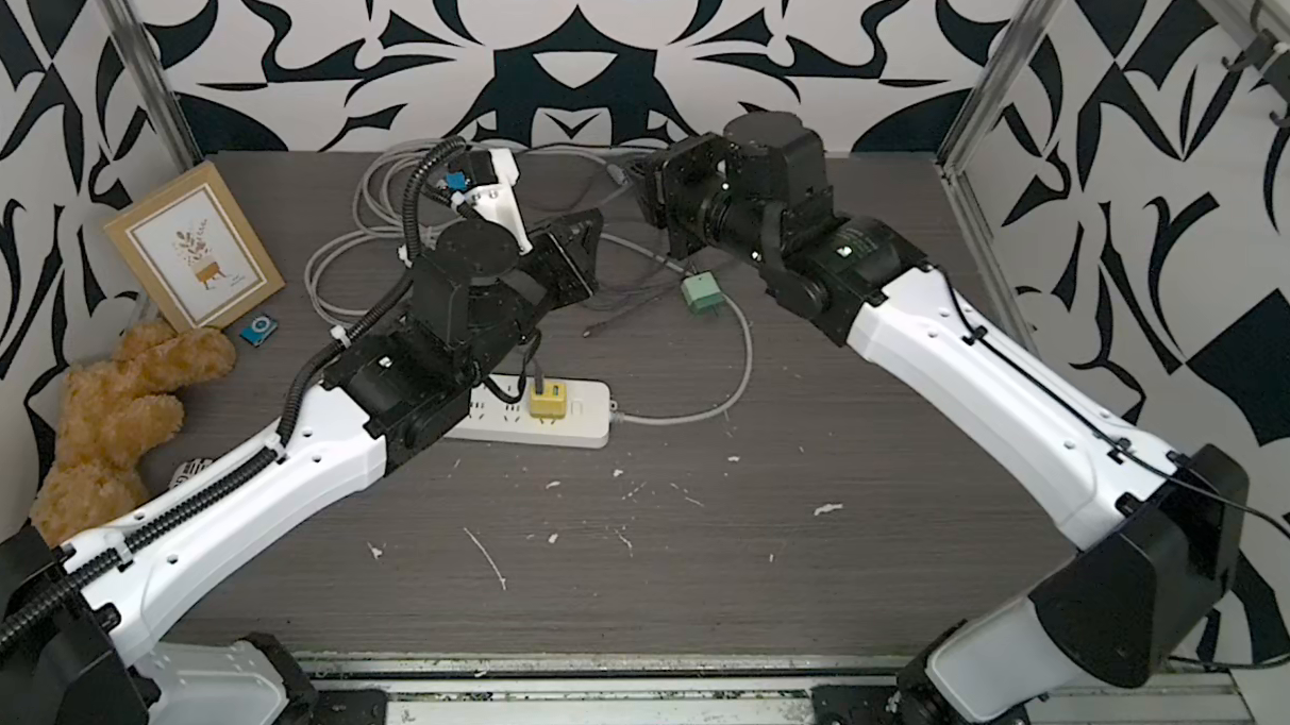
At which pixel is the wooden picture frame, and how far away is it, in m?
(188, 246), 0.985 m
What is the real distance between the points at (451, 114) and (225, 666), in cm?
80.4
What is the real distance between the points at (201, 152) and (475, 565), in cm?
77.8
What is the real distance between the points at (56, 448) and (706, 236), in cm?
72.4
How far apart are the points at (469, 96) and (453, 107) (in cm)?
3.1
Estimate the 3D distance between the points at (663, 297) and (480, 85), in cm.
40.4
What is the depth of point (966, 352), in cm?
49.6
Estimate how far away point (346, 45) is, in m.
1.115
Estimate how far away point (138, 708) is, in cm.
42.6
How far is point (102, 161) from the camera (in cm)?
103.9
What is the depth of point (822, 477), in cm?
92.8
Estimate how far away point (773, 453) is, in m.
0.937
